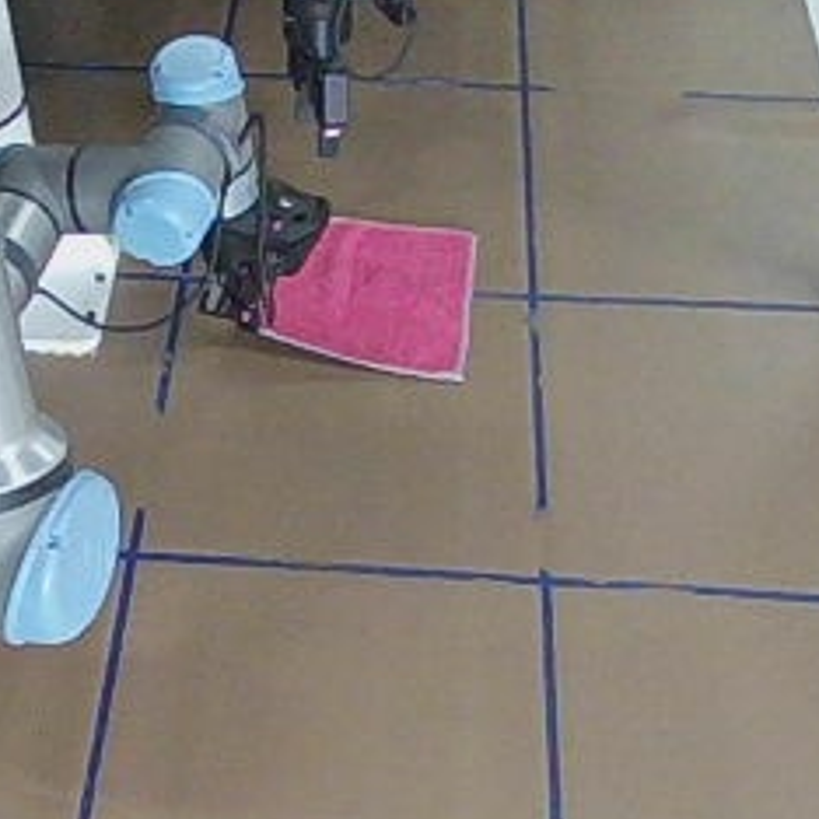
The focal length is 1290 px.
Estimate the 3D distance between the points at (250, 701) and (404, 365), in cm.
44.6
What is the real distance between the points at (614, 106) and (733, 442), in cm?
58.6
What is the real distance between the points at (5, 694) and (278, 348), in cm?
49.8
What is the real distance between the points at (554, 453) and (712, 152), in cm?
56.4
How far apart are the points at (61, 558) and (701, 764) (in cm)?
61.5
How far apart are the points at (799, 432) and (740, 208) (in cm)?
36.0
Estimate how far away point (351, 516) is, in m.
1.283
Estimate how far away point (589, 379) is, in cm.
139.4
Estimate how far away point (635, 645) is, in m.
1.192
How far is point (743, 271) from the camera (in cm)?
149.8
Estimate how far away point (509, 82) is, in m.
1.699
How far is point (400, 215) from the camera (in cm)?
154.8
